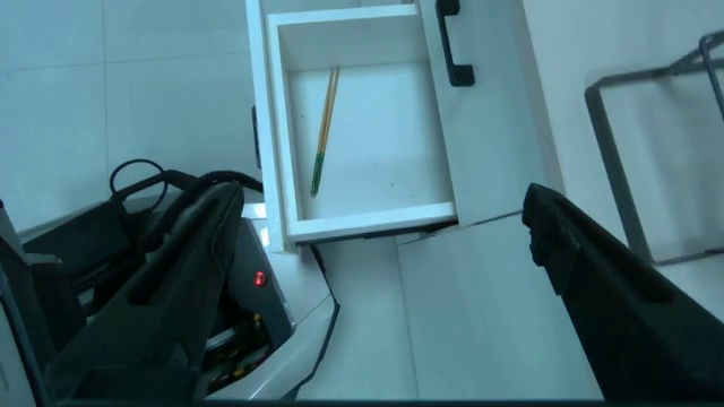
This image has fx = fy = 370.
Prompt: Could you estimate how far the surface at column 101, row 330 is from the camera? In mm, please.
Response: Approximately 65 mm.

